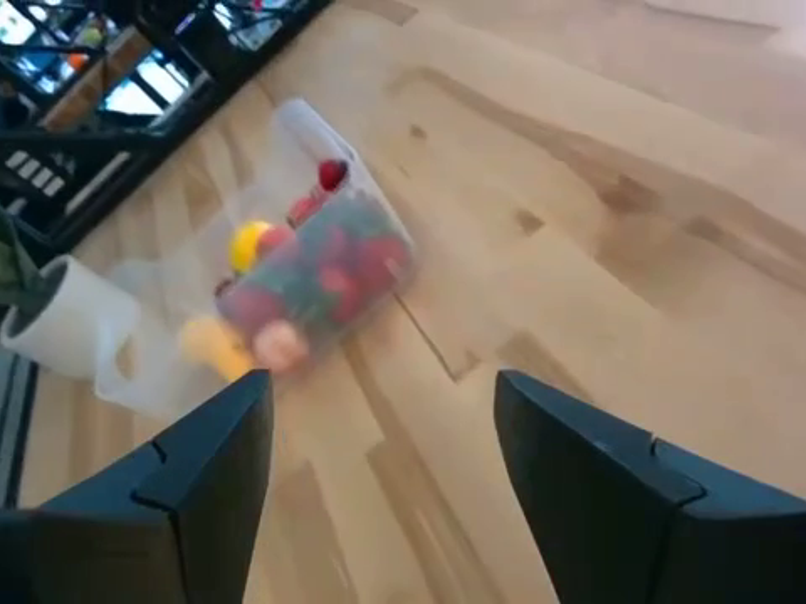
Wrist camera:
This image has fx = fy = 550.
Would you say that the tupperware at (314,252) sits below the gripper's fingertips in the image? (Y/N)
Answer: N.
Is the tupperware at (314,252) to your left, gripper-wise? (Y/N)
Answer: Y.
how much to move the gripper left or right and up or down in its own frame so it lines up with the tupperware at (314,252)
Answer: Left by 2.8 cm, down by 2.4 cm.
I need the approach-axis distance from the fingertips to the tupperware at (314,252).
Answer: ~18.9 cm.
